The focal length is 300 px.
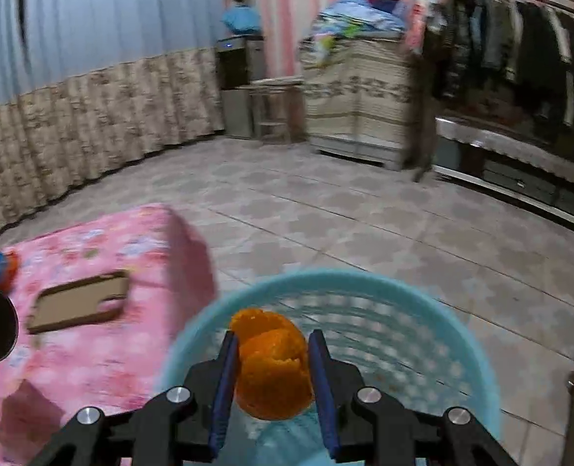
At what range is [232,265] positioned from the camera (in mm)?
1115

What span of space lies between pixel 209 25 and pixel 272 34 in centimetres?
65.8

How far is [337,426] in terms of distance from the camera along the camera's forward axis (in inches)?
2.56

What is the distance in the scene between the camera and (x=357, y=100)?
1.793m

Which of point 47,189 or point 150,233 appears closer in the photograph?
point 150,233

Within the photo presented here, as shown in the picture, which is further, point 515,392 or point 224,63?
point 224,63

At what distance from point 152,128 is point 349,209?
2017 millimetres

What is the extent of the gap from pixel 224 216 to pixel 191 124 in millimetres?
1724

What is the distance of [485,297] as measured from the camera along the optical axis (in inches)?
34.78

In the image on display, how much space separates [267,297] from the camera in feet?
0.884

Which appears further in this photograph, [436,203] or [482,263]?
[436,203]

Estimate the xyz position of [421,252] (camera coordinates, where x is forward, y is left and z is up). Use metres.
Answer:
(1.125, -0.536, -0.068)

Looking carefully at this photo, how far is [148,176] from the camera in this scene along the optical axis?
6.924 feet

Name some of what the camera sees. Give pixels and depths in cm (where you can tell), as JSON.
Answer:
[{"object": "clothes rack", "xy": [542, 54]}, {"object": "orange peel", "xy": [271, 372], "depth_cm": 10.5}, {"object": "cabinet", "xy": [355, 99], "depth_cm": 179.8}, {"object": "light blue mesh basket", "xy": [458, 345]}, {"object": "brown phone case", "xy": [79, 303], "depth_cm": 28.6}]

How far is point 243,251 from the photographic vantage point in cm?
119.6

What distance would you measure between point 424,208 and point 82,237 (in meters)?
1.460

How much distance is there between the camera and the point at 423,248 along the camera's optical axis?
1151 mm

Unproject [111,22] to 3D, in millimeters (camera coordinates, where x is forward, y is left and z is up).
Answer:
(1747, 1409, 1804)
